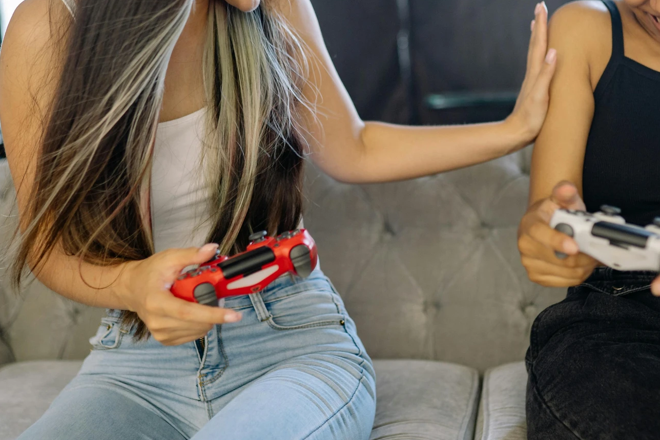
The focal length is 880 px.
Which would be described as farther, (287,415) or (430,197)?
(430,197)

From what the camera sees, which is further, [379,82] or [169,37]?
[379,82]

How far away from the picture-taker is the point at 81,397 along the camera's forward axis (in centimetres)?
104

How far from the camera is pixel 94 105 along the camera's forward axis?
1.02m

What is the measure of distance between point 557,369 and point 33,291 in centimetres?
99

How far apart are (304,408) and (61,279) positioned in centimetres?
35

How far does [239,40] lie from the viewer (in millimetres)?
1167

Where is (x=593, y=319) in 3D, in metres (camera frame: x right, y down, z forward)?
(0.32, 0.12, 1.08)

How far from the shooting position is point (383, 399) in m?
1.31

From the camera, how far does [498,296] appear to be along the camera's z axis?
1504mm

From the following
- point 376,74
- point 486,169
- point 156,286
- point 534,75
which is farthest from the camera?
point 376,74

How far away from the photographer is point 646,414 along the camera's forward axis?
0.90 metres

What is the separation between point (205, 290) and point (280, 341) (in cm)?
20

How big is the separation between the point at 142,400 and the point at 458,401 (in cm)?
49

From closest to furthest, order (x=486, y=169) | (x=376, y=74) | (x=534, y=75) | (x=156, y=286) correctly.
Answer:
(x=156, y=286)
(x=534, y=75)
(x=486, y=169)
(x=376, y=74)

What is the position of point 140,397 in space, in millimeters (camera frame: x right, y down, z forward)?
(-224, 210, 1057)

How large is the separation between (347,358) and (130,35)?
468mm

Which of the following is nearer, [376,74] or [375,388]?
[375,388]

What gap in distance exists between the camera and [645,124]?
3.77ft

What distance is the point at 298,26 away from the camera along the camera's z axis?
49.4 inches

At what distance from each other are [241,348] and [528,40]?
1701mm

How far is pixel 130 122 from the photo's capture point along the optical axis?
1046 mm

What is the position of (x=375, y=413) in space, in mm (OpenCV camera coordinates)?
(62, 262, 1199)
